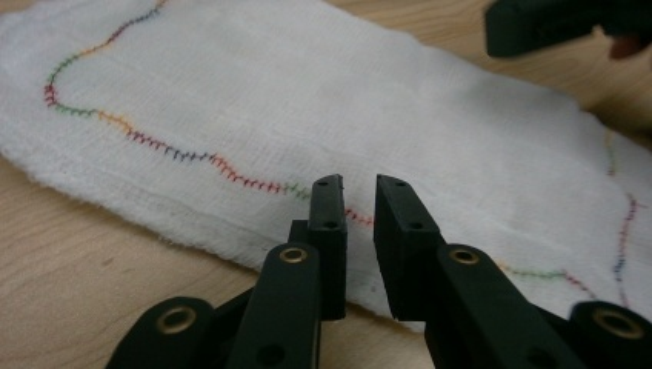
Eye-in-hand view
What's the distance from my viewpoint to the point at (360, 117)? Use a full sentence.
The range from the camera to the point at (360, 117) is 0.157 meters.
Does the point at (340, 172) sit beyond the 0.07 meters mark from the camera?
yes
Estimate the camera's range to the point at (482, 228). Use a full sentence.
Seen from the camera, the point at (482, 228) lies at a depth of 0.133 meters.
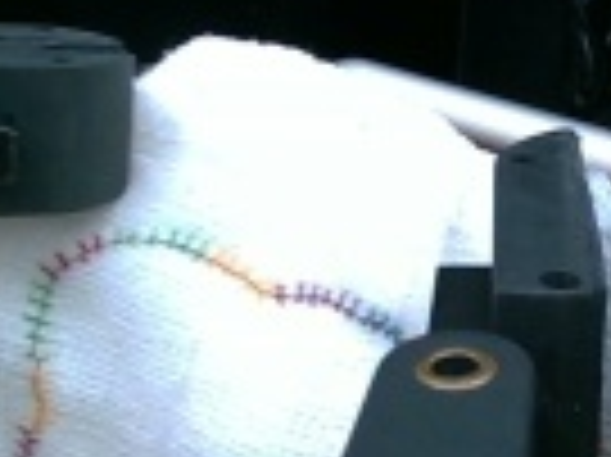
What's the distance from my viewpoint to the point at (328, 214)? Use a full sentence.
The range from the camera to the point at (328, 214) is 0.127 meters.
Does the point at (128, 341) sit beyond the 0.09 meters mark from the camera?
yes
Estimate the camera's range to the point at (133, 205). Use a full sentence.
Seen from the camera, the point at (133, 205) lies at a depth of 0.149 meters.
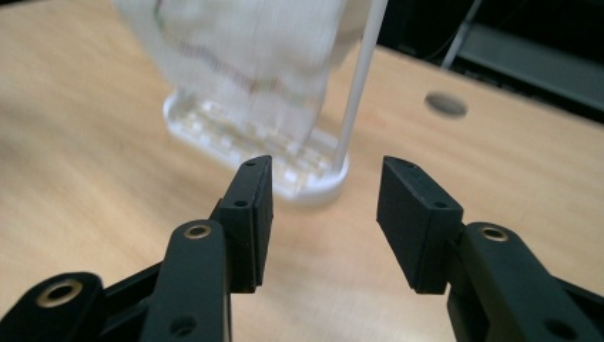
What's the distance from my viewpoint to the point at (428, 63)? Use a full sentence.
The range from the camera to the point at (428, 63) is 1.843 meters.
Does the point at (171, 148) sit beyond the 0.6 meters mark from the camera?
no
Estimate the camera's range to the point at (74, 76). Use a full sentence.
Seen from the camera, the point at (74, 76) lies at a depth of 0.319 meters.
